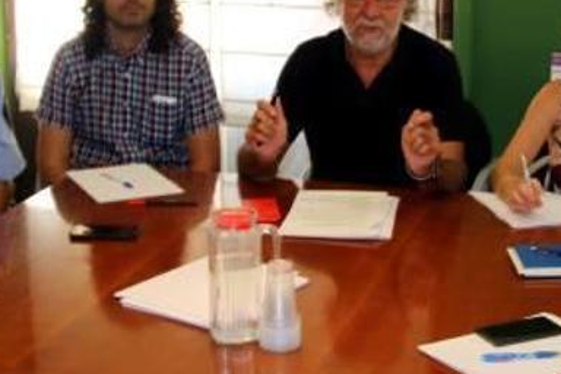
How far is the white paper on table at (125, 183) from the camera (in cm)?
290.4
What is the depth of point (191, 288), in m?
2.146
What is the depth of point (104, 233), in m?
2.510
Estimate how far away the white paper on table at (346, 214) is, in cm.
266.0
